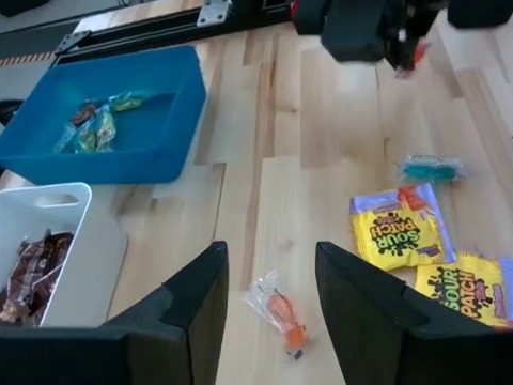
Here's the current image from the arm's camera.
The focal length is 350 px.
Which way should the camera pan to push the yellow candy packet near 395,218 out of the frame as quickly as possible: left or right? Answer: Left.
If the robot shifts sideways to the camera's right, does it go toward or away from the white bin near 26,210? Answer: Away from.
